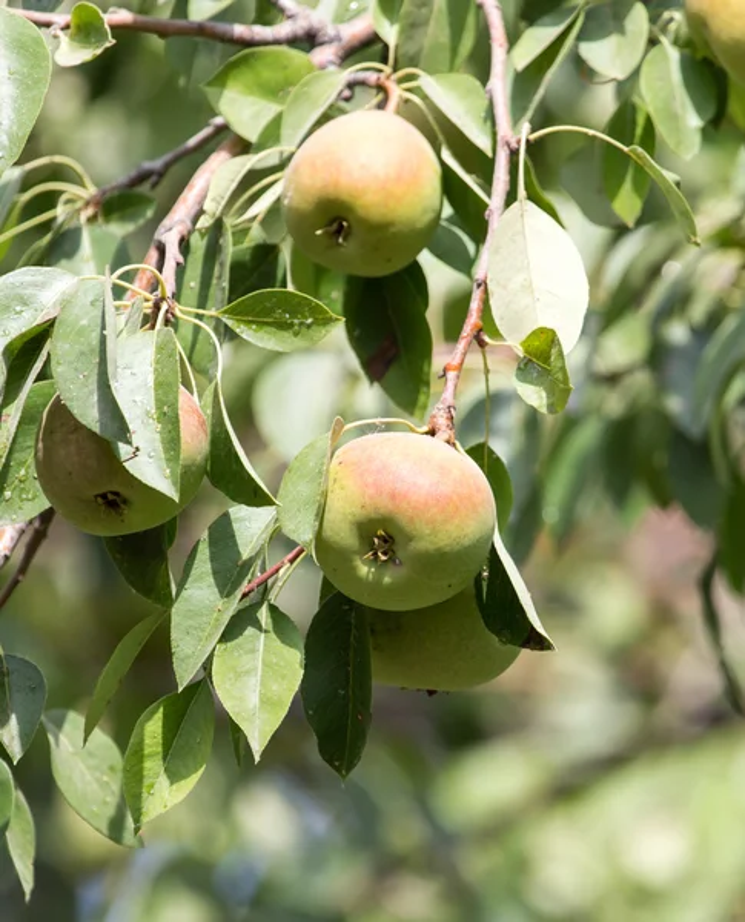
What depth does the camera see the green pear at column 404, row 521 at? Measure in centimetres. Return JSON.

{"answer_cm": 77.9}

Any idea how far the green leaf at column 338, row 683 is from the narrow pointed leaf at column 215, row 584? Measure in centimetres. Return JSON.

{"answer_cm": 6.4}

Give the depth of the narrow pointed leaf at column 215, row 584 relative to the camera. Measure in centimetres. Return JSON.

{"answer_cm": 80.5}

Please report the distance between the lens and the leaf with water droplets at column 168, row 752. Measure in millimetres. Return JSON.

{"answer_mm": 813}

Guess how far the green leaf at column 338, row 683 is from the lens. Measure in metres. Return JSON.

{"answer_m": 0.838}

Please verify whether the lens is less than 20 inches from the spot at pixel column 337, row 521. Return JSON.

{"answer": false}

